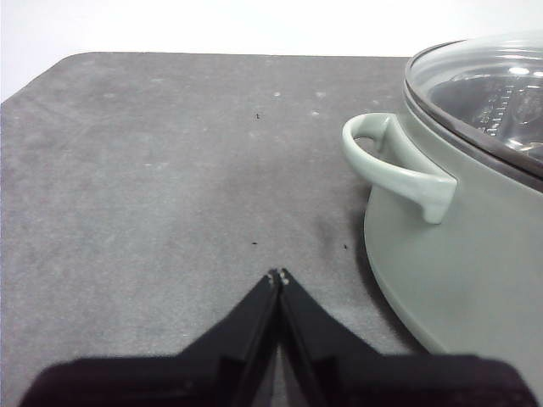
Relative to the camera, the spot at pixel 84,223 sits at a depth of 0.319 m.
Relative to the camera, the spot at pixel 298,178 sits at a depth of 0.383 m.
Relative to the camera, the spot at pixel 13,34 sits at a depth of 0.687 m.
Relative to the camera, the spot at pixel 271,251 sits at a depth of 0.299 m.
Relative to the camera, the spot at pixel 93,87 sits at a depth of 0.570 m.
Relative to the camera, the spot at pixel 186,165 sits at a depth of 0.398 m.
